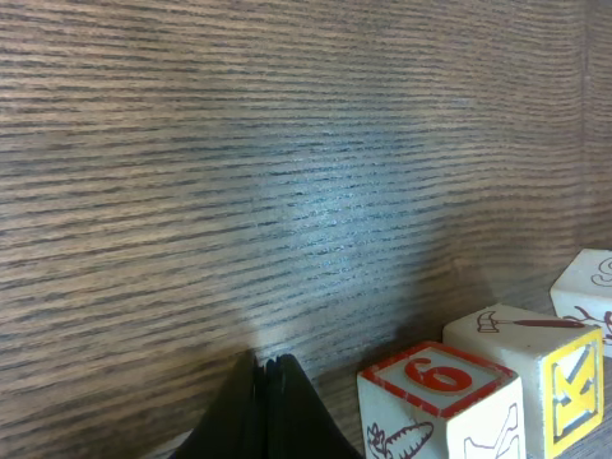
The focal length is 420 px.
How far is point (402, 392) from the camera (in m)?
0.101
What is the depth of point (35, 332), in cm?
7.9
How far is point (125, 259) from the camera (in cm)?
8.6
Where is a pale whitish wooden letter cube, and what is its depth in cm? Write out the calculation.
Position in the image: (439, 395)
Edges: (360, 400), (522, 400)
Apparent size = 522 - 360 = 162 px
Real size ~ 3.9 cm
Depth = focal length * real size / apparent size = 420 * 3.9 / 162 = 10.1 cm
